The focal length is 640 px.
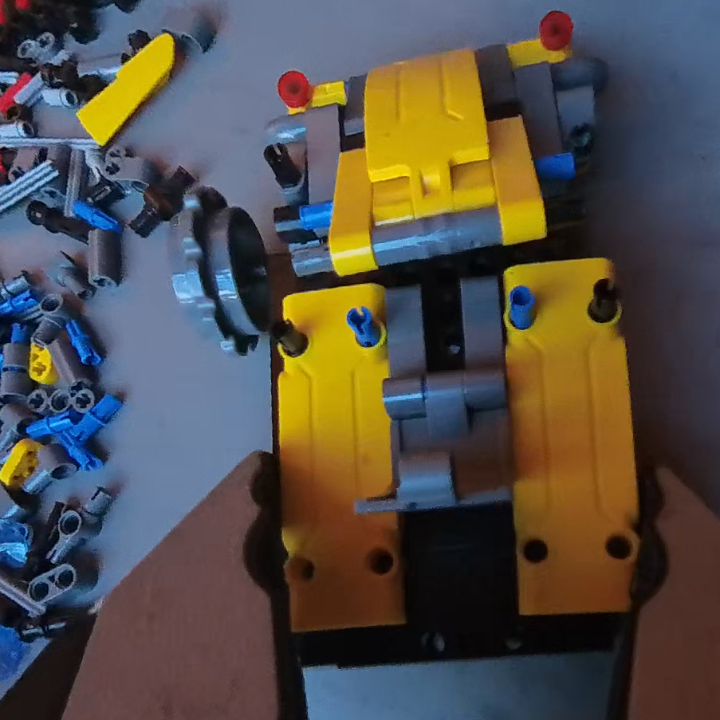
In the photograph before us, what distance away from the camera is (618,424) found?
0.12 metres

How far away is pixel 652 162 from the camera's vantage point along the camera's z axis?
0.18 m

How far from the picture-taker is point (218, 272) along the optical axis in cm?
16.6

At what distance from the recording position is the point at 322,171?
161mm

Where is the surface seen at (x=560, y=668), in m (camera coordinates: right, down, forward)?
(0.046, 0.071, 0.132)

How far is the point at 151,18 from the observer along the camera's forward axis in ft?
0.85

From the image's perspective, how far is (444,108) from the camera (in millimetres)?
144

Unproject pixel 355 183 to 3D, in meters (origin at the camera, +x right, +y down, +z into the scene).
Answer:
(0.001, -0.033, 0.144)

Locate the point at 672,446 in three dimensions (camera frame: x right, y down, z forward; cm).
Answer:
(7.5, 2.1, 14.4)

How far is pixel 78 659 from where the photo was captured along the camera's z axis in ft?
0.27

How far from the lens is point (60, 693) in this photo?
0.249 feet

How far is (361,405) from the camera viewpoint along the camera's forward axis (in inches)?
5.35
